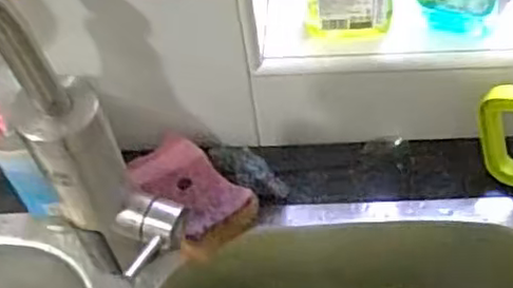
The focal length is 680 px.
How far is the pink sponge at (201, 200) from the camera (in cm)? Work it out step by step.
Edge pixels: (160, 144), (233, 239)
Physical span ≈ 10.9 cm
Span in the image = √((233 − 160)² + (239 − 144)²) = 120 px
Distance = focal length × physical span ÷ span in the image = 680 × 10.9 ÷ 120 = 61.8 cm
